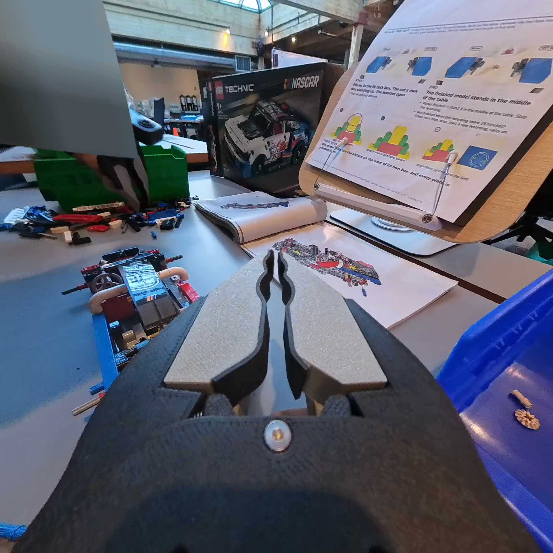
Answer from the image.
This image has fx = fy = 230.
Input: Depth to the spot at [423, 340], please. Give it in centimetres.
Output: 22.8
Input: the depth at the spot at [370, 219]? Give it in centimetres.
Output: 49.3
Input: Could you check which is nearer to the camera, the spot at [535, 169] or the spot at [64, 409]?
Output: spot at [64, 409]
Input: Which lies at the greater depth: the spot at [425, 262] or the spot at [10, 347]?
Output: spot at [425, 262]
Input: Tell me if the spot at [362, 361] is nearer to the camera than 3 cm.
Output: no
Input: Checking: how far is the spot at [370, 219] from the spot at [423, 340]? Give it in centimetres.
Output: 32.8
